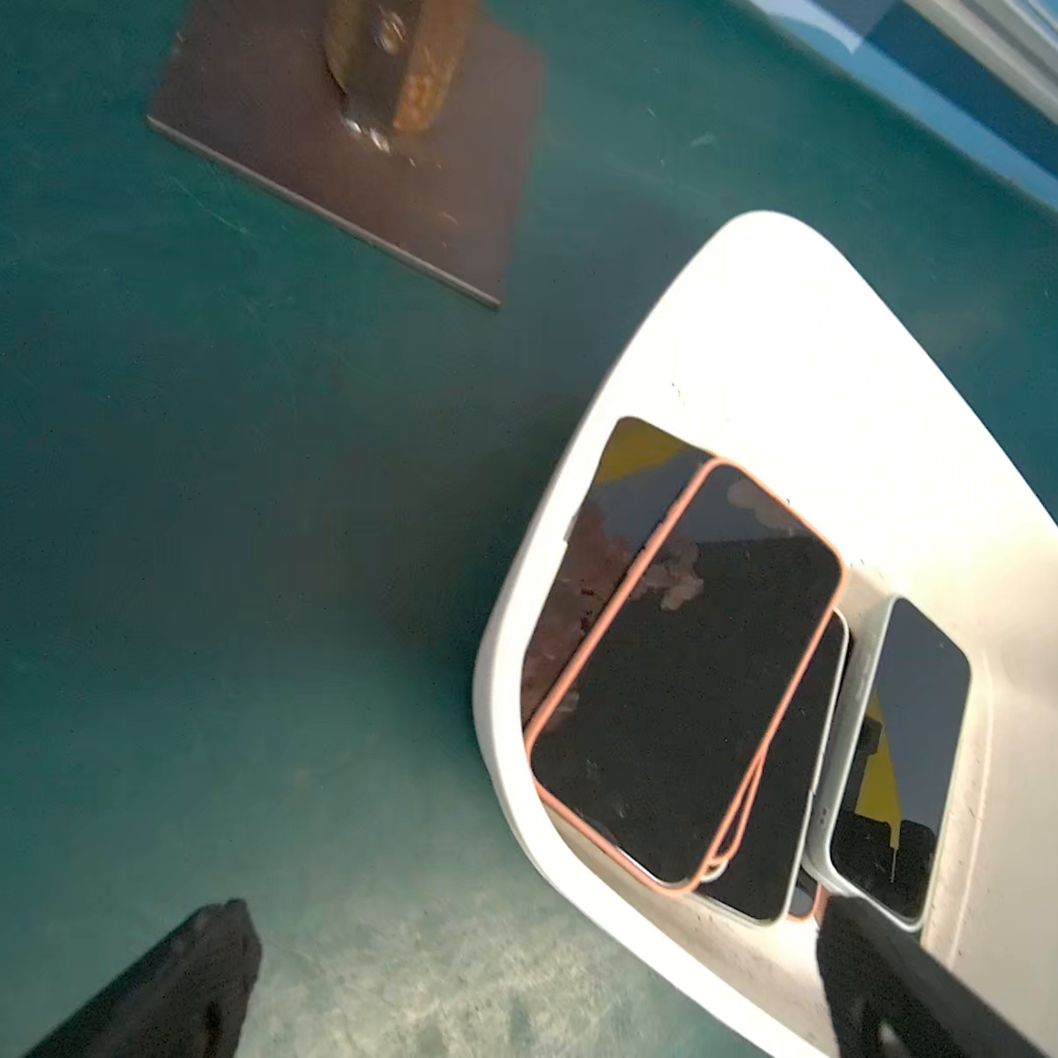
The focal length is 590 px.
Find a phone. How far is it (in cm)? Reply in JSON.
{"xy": [651, 725], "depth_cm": 21.3}
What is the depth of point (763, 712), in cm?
23.5
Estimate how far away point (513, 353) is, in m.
0.269
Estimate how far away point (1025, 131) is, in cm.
50.0
